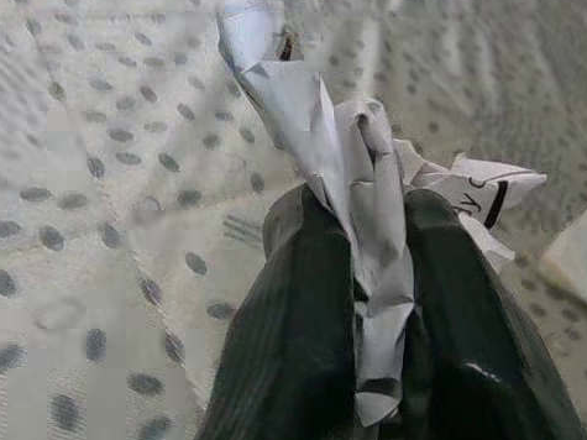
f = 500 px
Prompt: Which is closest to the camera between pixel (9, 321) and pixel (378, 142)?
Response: Pixel (378, 142), by the look of it.

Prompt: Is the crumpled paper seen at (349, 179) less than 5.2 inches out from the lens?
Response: Yep

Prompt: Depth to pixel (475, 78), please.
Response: About 12.0 inches from the camera.

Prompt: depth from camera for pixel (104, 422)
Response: Roughly 5.3 inches from the viewpoint.

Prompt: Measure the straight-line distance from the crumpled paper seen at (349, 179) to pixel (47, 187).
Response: Close to 4.8 inches.

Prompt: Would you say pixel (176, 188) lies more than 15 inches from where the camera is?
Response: Nope

